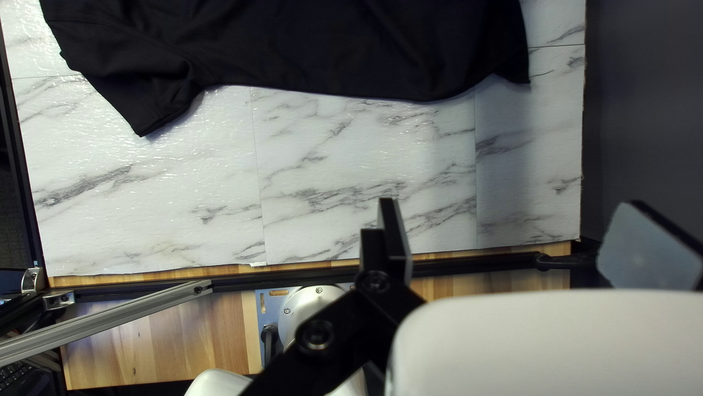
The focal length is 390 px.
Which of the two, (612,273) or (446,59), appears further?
(446,59)

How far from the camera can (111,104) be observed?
0.515 m

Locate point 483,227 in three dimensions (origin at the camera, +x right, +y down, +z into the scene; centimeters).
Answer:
(20.7, 4.3, 56.7)

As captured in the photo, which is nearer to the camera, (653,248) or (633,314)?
(633,314)

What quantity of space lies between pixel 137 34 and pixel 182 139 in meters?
0.142

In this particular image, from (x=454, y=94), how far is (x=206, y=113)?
0.336 metres

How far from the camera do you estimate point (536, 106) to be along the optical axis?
0.542 m

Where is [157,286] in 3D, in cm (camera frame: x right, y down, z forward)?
(-26.5, 12.6, 55.5)

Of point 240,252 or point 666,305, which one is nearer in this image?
point 666,305

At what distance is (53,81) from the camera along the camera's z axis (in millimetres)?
508

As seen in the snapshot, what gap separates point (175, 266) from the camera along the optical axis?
554mm

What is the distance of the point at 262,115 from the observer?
526 mm

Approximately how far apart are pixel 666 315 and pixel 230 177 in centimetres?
51.6

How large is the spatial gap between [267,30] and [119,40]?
0.188 metres

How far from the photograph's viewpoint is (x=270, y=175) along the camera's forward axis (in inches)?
21.23

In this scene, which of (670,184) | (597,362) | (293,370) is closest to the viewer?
(597,362)

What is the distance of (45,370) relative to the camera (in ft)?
1.877

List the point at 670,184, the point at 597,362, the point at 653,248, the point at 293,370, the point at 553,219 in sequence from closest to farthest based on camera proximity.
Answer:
the point at 597,362 < the point at 293,370 < the point at 653,248 < the point at 670,184 < the point at 553,219

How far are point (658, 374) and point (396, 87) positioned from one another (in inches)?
19.64

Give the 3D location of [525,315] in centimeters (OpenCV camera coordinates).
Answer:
(3.4, 2.2, 7.1)

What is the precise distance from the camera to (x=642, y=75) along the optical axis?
1.592 ft

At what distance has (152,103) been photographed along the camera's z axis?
512mm

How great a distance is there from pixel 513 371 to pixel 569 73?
1.937 ft
